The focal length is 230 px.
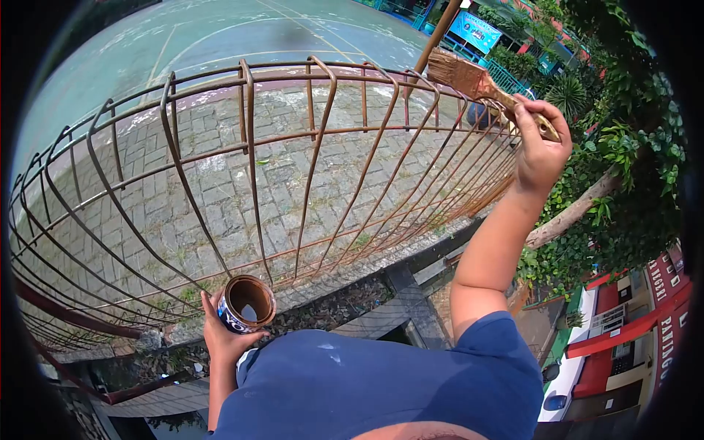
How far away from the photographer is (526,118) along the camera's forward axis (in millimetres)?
170

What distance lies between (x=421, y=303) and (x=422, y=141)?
58.02 inches

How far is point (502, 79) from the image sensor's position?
18.244 ft

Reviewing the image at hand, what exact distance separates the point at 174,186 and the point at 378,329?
1635mm

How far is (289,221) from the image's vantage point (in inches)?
48.91

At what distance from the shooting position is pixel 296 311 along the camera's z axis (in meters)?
1.369

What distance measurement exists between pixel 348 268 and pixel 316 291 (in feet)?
0.689

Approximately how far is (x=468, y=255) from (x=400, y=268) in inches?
52.94

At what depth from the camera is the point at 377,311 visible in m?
1.454

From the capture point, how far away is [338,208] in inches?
54.26

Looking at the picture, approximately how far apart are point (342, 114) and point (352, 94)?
41.1 centimetres

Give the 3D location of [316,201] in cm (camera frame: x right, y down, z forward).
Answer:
(-22.1, -14.0, 135.3)

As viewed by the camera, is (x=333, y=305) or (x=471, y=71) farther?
(x=333, y=305)

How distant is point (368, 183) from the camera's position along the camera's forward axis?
5.149ft

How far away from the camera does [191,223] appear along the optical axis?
3.321 ft

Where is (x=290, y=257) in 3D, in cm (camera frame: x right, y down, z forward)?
(-32.7, 17.5, 114.4)

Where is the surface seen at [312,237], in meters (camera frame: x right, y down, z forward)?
(-0.229, 0.069, 1.245)

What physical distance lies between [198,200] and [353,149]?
1163 mm

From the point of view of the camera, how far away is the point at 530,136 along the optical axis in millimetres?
171
